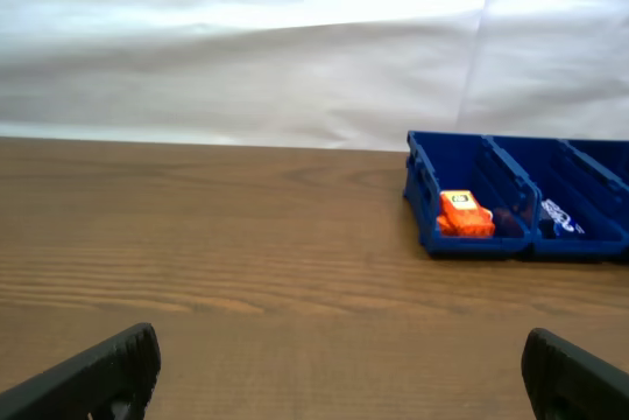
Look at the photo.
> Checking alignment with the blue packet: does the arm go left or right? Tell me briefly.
Easy: right.
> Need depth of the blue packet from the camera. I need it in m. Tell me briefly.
Around 0.392 meters.
